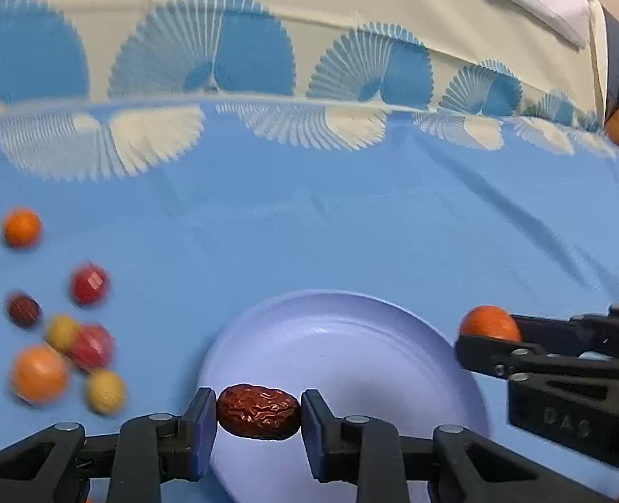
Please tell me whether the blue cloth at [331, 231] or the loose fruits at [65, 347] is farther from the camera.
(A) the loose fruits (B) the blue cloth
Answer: (B)
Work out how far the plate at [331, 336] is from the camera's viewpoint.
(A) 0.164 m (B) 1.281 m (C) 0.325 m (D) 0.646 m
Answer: (C)
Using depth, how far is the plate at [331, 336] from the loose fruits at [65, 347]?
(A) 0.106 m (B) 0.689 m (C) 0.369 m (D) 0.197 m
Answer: (D)
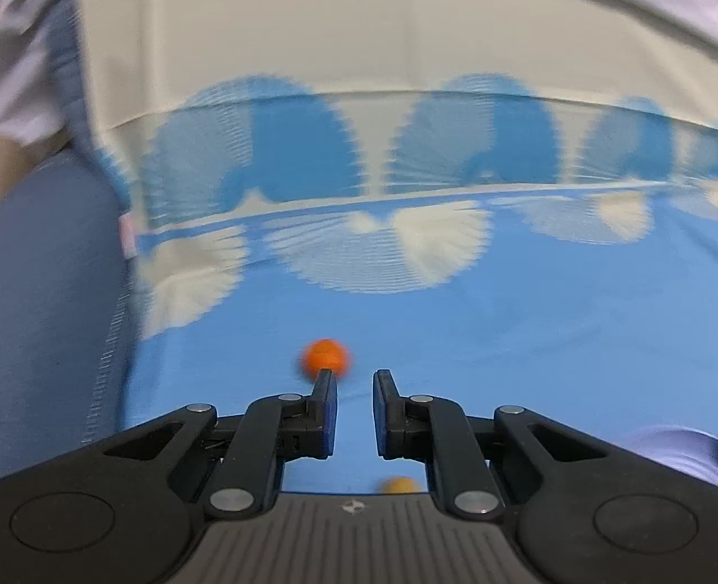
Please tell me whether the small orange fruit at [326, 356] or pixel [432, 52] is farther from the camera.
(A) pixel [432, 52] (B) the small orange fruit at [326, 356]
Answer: (A)
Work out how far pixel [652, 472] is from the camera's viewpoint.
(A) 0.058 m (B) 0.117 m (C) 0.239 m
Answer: (A)
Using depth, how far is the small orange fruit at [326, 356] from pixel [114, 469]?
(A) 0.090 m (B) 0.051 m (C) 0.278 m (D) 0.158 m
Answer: (C)
